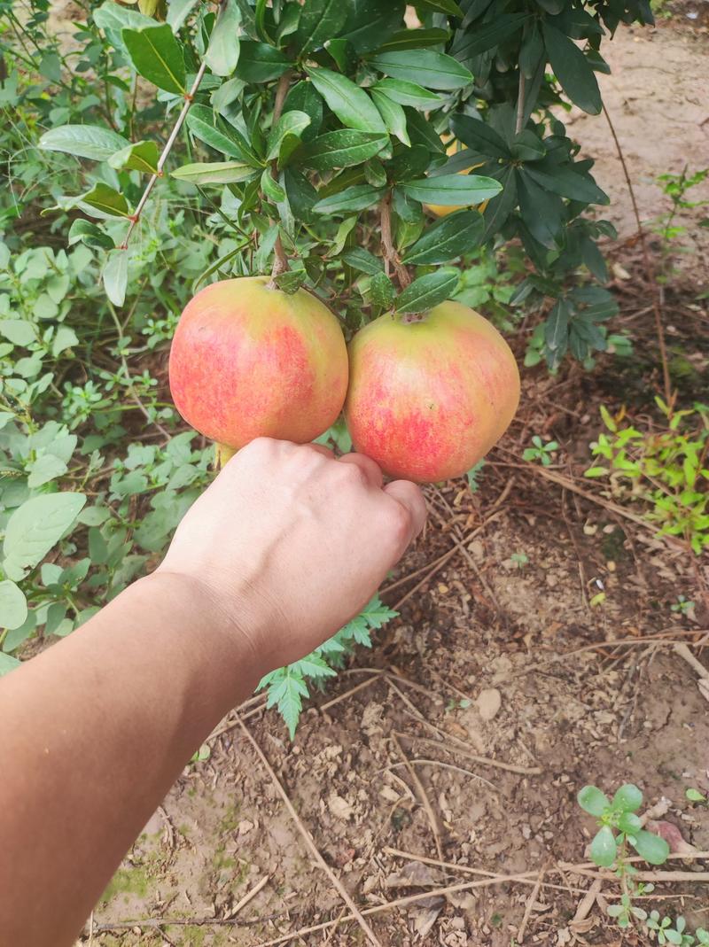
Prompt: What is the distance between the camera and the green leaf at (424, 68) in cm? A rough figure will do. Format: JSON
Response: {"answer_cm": 45}

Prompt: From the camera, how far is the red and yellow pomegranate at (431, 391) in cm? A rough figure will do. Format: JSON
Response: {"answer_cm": 48}

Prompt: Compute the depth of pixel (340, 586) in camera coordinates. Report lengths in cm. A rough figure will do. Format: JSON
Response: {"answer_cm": 49}

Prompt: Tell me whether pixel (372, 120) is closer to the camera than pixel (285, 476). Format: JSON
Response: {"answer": true}

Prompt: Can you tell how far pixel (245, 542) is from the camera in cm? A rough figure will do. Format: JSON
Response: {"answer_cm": 48}

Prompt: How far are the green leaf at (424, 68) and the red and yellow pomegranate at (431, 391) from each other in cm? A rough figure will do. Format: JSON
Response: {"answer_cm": 15}

